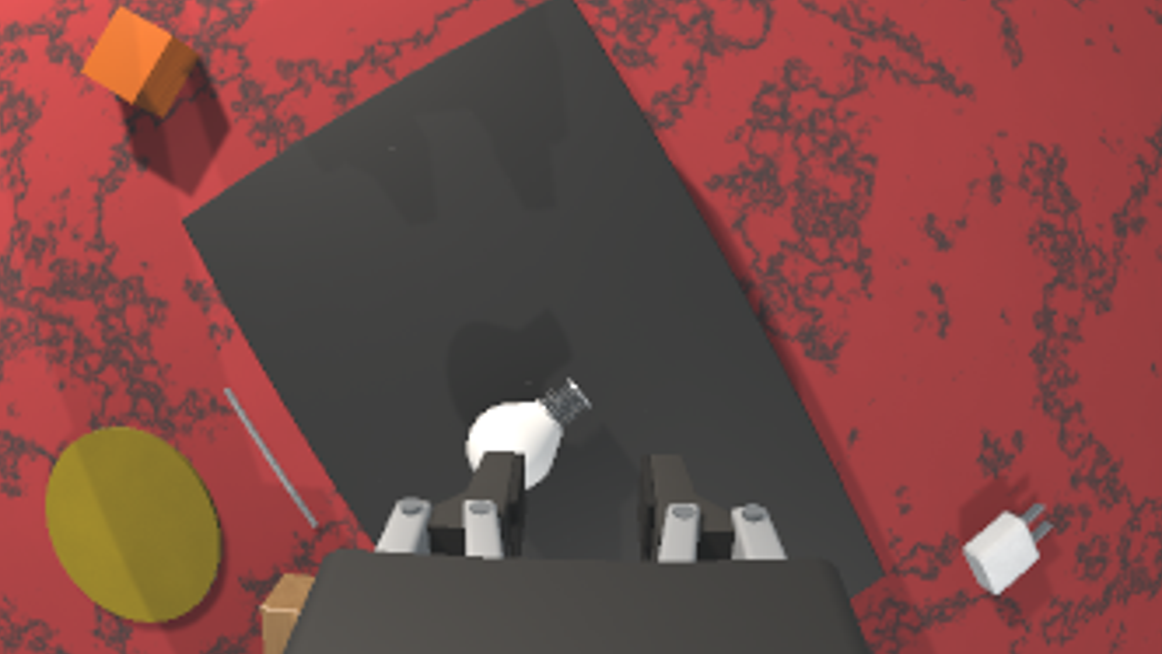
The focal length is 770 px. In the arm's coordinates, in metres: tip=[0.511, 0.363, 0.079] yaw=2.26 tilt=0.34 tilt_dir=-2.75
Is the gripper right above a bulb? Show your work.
Bulb: pixel (526, 428)
Where the gripper would land: (563, 431)
Error right in the image ≈ -0.013 m
Error up in the image ≈ 0.006 m
Image right, in the arm's axes = (cos(yaw), sin(yaw)) = (cos(2.26), sin(2.26)) = (-0.636, 0.772)
Image up, in the arm's axes = (-sin(yaw), cos(yaw)) = (-0.772, -0.636)
Move = error right · image right + error up · image up = -0.013 · (-0.636, 0.772) + 0.006 · (-0.772, -0.636) = (0.004, -0.014) m
Goal = tip + move = (0.511, 0.363) + (0.004, -0.014) = (0.515, 0.349) m
Length of the move = √(0.004² + (-0.014)²) = 0.015 m
Lined up (within 0.02 m)? 0.015 < 0.02, so yes
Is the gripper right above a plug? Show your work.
Plug: pixel (1006, 550)
Where the gripper would land: (563, 431)
Error right in the image ≈ 0.214 m
Error up in the image ≈ -0.072 m
Image right, in the arm's axes = (cos(yaw), sin(yaw)) = (cos(2.26), sin(2.26)) = (-0.636, 0.772)
Image up, in the arm's axes = (-sin(yaw), cos(yaw)) = (-0.772, -0.636)
Move = error right · image right + error up · image up = 0.214 · (-0.636, 0.772) + (-0.072) · (-0.772, -0.636) = (-0.081, 0.211) m
Goal = tip + move = (0.511, 0.363) + (-0.081, 0.211) = (0.430, 0.574) m
Length of the move = √((-0.081)² + 0.211²) = 0.226 m
Lined up (within 0.02 m)? 0.226 ≥ 0.02, so no
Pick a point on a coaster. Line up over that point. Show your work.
Coaster: pixel (134, 522)
Where the gripper would land: (563, 431)
Error right in the image ≈ -0.187 m
Error up in the image ≈ -0.057 m
Image right, in the arm's axes = (cos(yaw), sin(yaw)) = (cos(2.26), sin(2.26)) = (-0.636, 0.772)
Image up, in the arm's axes = (-sin(yaw), cos(yaw)) = (-0.772, -0.636)
Move = error right · image right + error up · image up = -0.187 · (-0.636, 0.772) + (-0.057) · (-0.772, -0.636) = (0.163, -0.108) m
Goal = tip + move = (0.511, 0.363) + (0.163, -0.108) = (0.674, 0.255) m
Length of the move = √(0.163² + (-0.108)²) = 0.196 m
Lined up before the move (within 0.02 m)? 0.196 ≥ 0.02, so no
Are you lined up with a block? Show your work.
Block: pixel (141, 61)
Where the gripper would land: (563, 431)
Error right in the image ≈ -0.166 m
Error up in the image ≈ 0.137 m
Image right, in the arm's axes = (cos(yaw), sin(yaw)) = (cos(2.26), sin(2.26)) = (-0.636, 0.772)
Image up, in the arm's axes = (-sin(yaw), cos(yaw)) = (-0.772, -0.636)
Move = error right · image right + error up · image up = -0.166 · (-0.636, 0.772) + 0.137 · (-0.772, -0.636) = (0.000, -0.215) m
Goal = tip + move = (0.511, 0.363) + (0.000, -0.215) = (0.511, 0.148) m
Length of the move = √(0.000² + (-0.215)²) = 0.215 m
Lined up (within 0.02 m)? 0.215 ≥ 0.02, so no
